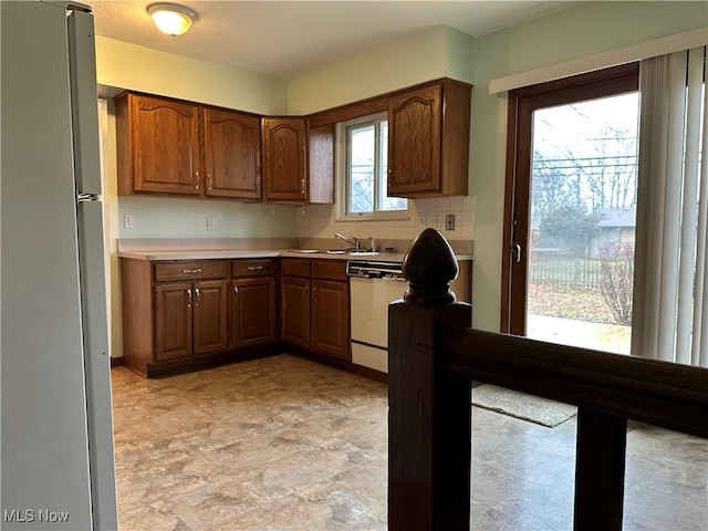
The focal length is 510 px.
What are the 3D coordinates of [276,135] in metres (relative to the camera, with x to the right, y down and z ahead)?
(-0.69, -1.15, 4.48)

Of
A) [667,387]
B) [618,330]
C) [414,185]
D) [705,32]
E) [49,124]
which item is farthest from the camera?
[414,185]

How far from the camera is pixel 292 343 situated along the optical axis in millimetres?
4285

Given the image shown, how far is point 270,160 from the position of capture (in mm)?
4488

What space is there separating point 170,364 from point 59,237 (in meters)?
2.72

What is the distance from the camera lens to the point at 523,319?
3.40 metres

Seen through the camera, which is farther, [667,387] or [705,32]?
[705,32]

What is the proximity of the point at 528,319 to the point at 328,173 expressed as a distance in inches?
86.9

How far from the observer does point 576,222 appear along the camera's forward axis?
3121mm

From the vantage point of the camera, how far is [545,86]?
3.19 m

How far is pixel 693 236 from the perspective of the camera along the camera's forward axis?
2.55m

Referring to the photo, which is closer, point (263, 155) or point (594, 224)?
point (594, 224)

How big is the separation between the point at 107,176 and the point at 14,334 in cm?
304

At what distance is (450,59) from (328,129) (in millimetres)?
1482

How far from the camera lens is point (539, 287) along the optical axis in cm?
333

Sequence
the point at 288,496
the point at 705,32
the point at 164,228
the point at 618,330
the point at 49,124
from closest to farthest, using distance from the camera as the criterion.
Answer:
the point at 49,124
the point at 288,496
the point at 705,32
the point at 618,330
the point at 164,228

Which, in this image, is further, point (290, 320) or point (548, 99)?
point (290, 320)

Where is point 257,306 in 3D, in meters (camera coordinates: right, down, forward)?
(-0.80, 0.34, 4.19)

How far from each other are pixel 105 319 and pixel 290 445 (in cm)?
146

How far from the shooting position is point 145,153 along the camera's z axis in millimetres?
3775

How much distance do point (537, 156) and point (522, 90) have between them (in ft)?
1.45

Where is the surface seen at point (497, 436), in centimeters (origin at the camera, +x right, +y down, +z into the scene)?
(75, 89, 264)

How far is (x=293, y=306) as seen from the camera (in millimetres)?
4238
